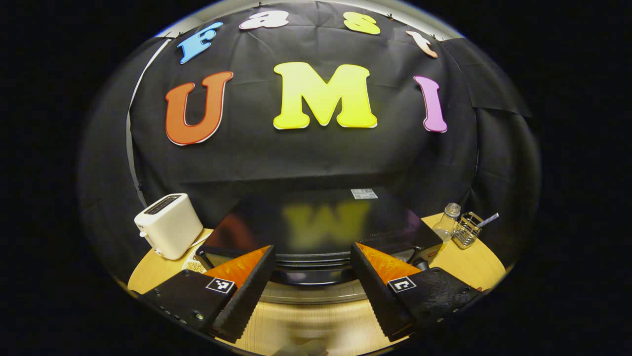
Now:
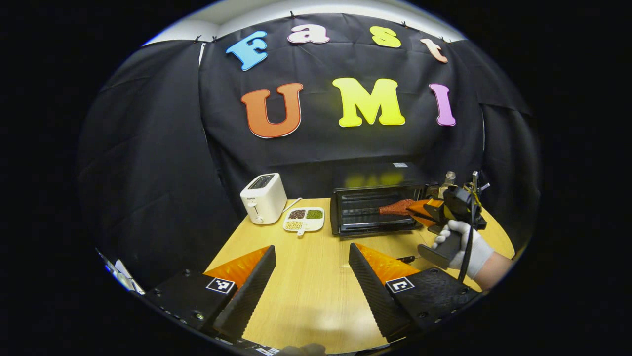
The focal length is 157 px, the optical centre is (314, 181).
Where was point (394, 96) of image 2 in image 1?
[363, 86]
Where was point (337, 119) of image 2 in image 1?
[272, 118]
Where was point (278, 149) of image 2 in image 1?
[194, 160]
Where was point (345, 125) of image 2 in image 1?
[283, 127]
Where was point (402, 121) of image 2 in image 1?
[372, 123]
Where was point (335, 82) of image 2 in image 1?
[277, 68]
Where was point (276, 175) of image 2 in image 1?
[183, 197]
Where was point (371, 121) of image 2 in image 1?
[324, 121]
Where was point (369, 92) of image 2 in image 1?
[326, 80]
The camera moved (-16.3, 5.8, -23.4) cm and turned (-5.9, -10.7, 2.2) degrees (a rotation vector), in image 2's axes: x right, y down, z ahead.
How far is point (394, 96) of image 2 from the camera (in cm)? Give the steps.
Same point in image 1: (363, 86)
Lens distortion: too large to triangulate
Depth ≈ 58.9 cm
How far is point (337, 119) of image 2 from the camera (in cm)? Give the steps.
Same point in image 1: (272, 118)
Lens distortion: too large to triangulate
Depth ≈ 65.7 cm
